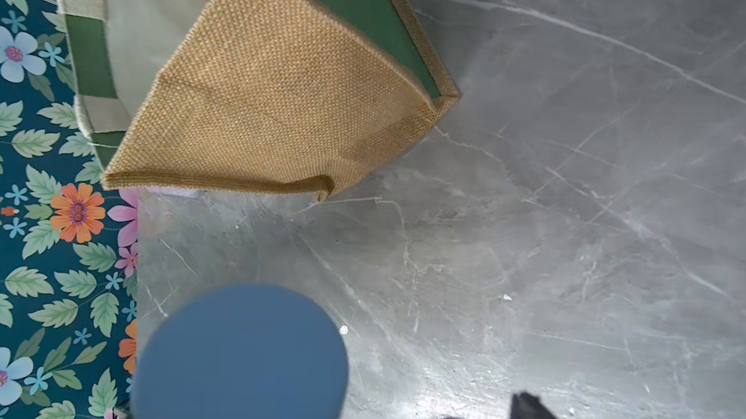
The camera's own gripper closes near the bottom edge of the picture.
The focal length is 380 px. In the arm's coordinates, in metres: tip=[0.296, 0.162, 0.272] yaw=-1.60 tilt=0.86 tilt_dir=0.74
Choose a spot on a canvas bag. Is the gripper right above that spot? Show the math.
Canvas bag: pixel (261, 72)
Going straight down, the gripper lands at: (546, 301)
Offset right in the image: about -0.116 m
Offset up in the image: about 0.140 m
Image right, in the arm's axes = (cos(yaw), sin(yaw)) = (cos(-1.60), sin(-1.60)) = (-0.029, -1.000)
Image up, in the arm's axes = (-sin(yaw), cos(yaw)) = (1.000, -0.029)
Move = offset right * image right + offset up * image up = -0.116 * (-0.029, -1.000) + 0.140 * (1.000, -0.029) = (0.143, 0.112) m
Goal = tip + move = (0.296, 0.162) + (0.143, 0.112) = (0.439, 0.274) m
Length of the move = sqrt(0.143^2 + 0.112^2) = 0.182 m
Lined up (within 0.02 m)? 0.182 >= 0.02, so no
